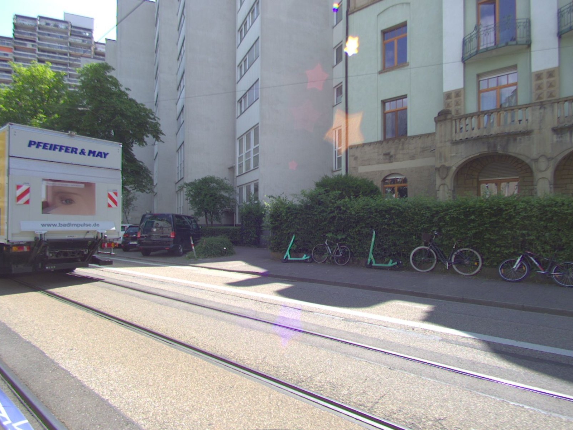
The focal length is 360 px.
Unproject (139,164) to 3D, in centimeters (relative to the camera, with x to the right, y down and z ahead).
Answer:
(-367, -122, 879)

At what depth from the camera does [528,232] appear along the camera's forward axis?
29.1 ft

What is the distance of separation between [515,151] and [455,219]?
4.62 meters

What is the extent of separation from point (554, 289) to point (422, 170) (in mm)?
9289

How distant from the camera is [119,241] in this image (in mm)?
8187

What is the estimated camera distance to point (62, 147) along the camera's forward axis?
7.37m

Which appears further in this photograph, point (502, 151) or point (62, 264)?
point (502, 151)

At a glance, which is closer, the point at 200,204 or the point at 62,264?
the point at 62,264

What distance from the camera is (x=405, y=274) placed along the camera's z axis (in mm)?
9871

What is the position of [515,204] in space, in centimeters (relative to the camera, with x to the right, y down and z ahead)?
(573, -26, 914)

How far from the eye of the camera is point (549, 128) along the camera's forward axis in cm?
1184

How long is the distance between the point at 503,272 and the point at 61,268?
10.3m

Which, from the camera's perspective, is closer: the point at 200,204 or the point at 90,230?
the point at 90,230

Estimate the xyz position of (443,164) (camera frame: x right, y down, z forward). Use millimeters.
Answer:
(6010, -1894, 13926)

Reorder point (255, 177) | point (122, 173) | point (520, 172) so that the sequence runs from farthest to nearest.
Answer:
1. point (255, 177)
2. point (520, 172)
3. point (122, 173)

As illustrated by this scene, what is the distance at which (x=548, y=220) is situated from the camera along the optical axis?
28.2ft

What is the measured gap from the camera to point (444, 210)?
10060 mm

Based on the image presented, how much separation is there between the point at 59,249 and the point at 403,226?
29.5 ft

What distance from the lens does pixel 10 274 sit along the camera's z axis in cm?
831

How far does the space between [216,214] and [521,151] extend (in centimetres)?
1856

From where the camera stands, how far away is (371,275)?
994 cm

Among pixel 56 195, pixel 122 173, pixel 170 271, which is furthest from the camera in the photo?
pixel 170 271

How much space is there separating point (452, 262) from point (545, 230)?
2.17m
